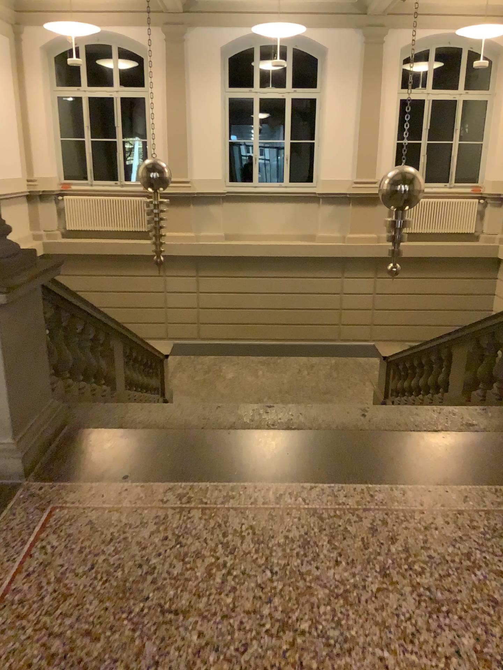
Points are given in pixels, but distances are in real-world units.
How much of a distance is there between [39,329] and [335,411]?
169 cm

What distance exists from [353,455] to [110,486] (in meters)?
1.17

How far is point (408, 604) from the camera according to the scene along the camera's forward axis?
5.90ft

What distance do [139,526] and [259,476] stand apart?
0.64 meters

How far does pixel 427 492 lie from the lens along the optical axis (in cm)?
244

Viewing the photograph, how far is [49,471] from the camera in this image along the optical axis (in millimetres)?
2564

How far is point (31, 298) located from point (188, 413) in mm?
1109

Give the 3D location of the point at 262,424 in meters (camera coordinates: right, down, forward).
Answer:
(0.06, 0.52, 3.02)

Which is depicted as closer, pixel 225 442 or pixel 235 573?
pixel 235 573

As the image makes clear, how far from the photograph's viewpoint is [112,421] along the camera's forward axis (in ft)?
10.0

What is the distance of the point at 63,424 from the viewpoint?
299 centimetres

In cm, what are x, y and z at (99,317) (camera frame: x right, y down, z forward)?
(-114, -8, 422)

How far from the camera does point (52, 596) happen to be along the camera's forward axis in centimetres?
182

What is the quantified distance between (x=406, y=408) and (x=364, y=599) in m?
1.63

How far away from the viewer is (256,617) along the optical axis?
5.73 ft

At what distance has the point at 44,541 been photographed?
6.84 ft

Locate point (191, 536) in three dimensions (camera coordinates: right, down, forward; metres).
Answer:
(-0.23, 0.80, 2.13)

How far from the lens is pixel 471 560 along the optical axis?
2.02m

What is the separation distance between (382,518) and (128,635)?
1081 mm
